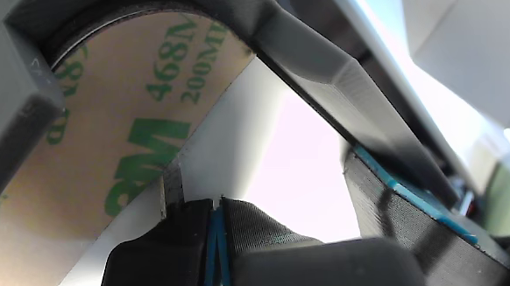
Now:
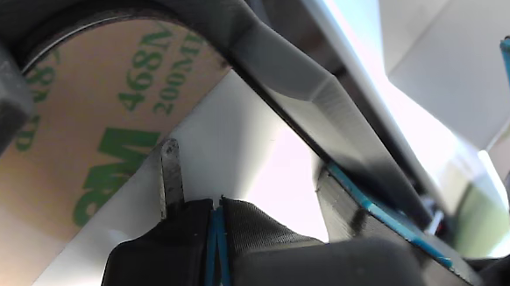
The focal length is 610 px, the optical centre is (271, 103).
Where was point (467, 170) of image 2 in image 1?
[494, 150]
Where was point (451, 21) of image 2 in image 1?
[472, 2]
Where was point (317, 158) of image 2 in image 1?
[344, 141]
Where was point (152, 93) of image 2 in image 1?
[179, 82]
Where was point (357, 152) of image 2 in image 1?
[382, 133]
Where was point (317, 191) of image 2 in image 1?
[344, 172]
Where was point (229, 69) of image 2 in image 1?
[253, 56]
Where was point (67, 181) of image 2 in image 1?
[98, 172]
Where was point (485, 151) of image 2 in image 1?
out of view
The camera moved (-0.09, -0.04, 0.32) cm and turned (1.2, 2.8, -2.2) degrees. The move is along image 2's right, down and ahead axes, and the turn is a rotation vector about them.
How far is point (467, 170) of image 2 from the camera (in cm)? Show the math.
Same point in image 1: (494, 150)
Lens distortion: too large to triangulate
Depth by eye ≈ 46.5 cm
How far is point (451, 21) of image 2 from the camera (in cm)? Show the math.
Same point in image 1: (472, 2)
Lens distortion: too large to triangulate
Depth by eye ≈ 32.1 cm
